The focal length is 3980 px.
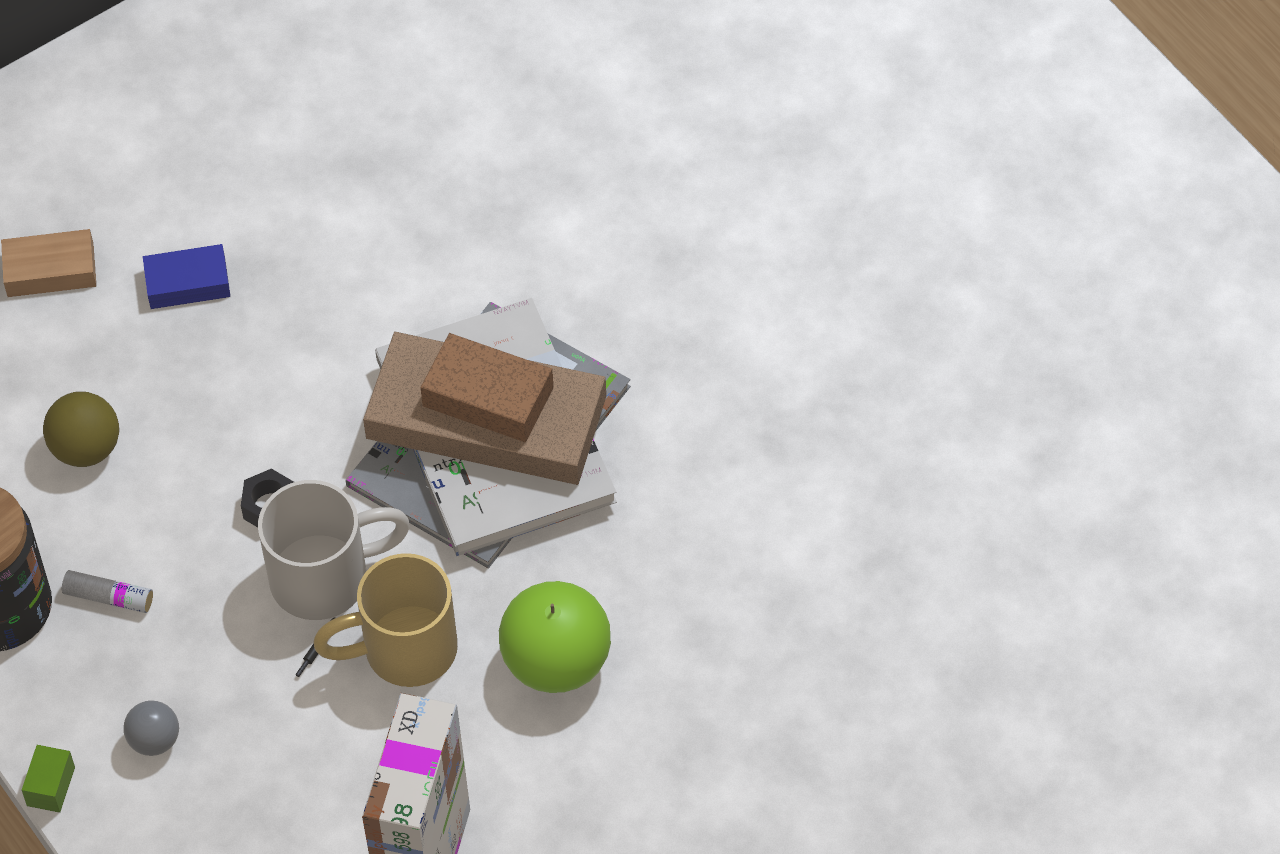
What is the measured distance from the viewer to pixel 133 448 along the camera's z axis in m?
3.007

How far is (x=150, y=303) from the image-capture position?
3.066m

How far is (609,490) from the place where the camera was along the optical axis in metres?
2.949

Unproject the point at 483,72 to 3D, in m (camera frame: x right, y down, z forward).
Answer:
(-0.125, -0.284, 3.184)

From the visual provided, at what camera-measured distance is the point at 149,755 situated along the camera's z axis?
285.6 centimetres

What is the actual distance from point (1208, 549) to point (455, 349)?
0.576 meters

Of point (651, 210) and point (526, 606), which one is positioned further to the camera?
point (651, 210)

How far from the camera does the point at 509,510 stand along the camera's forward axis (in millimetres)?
2942

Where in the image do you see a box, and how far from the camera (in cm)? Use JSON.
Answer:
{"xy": [487, 387], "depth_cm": 293.0}

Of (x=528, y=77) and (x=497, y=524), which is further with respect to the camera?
(x=528, y=77)

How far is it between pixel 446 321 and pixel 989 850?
0.601 meters

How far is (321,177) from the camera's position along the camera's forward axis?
3.134 metres

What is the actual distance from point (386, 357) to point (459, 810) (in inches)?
14.74

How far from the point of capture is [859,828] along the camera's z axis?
283.1cm

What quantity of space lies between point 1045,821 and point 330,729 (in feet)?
1.701

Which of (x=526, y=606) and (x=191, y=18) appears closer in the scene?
(x=526, y=606)

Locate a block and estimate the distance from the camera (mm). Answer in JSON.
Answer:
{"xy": [48, 263], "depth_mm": 3072}

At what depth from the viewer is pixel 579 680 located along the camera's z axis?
2.854m

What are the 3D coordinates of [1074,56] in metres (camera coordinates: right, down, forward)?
(0.347, -0.296, 3.181)
